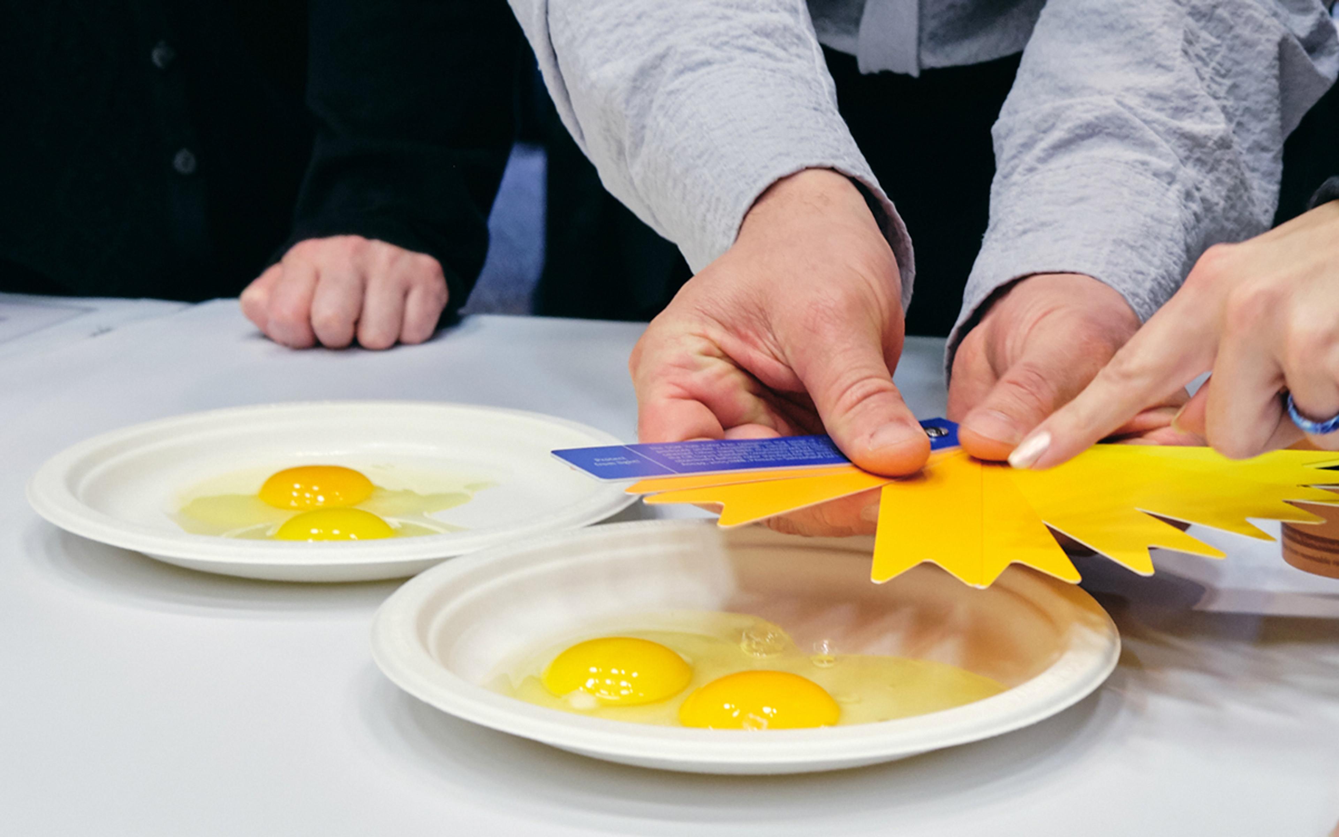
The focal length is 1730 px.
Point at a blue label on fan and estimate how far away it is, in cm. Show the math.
Pixel: (722, 455)
Edge pixels: (557, 455), (955, 439)
Span in pixels = sqrt((955 - 557)**2 + (455 - 439)**2) = 398 px
Actual span ~ 12.4 cm
Depth = focal length * actual span / span in pixels = 1730 * 12.4 / 398 = 53.9 cm
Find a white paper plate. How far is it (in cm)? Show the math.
Pixel: (742, 580)
Edge pixels: (378, 623), (1117, 650)
Span in pixels = sqrt((1117 - 378)**2 + (650 - 623)**2) = 739 px
Actual span ~ 21.9 cm
Depth = focal length * actual span / span in pixels = 1730 * 21.9 / 739 = 51.3 cm
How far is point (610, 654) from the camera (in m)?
0.490
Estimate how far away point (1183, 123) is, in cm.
70.5
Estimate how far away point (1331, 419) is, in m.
0.486
